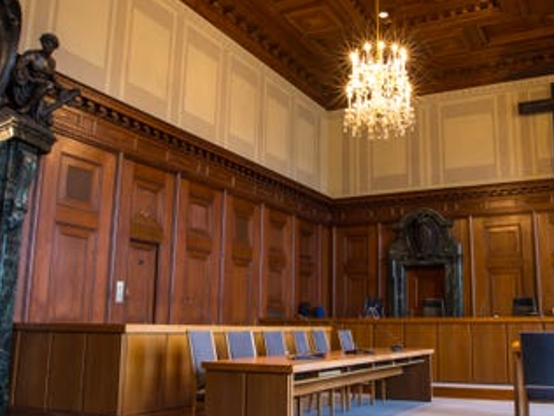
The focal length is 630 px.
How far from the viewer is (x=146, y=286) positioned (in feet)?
26.2

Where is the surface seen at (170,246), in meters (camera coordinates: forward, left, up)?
(8.37, 1.38, -0.50)

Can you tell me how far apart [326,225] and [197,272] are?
14.0 feet

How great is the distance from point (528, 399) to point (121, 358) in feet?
12.2

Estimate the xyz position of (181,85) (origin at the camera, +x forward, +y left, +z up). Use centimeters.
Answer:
(875, 131, 171)

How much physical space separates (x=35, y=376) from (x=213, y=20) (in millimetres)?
5655

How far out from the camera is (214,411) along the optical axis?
4.95 meters

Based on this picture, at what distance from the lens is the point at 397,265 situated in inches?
464

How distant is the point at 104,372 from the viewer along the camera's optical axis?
5.62 m

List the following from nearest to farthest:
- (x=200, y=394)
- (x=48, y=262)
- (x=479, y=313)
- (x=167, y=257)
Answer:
(x=200, y=394) → (x=48, y=262) → (x=167, y=257) → (x=479, y=313)

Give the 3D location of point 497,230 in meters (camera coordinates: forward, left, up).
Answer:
(11.15, -3.98, -0.41)

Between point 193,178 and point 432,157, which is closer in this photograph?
point 193,178

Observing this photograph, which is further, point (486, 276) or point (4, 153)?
point (486, 276)

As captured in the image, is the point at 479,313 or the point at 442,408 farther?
the point at 479,313

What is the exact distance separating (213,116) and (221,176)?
2.94 ft

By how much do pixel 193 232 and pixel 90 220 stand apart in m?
1.93

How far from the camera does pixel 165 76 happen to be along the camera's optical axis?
8.46 metres

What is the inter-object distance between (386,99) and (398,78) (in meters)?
0.29

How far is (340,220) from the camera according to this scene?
41.4 feet

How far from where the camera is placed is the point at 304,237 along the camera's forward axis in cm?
1180

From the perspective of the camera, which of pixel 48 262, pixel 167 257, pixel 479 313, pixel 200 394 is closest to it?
pixel 200 394

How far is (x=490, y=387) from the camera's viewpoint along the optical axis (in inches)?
324

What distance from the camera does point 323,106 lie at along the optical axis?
42.1 feet
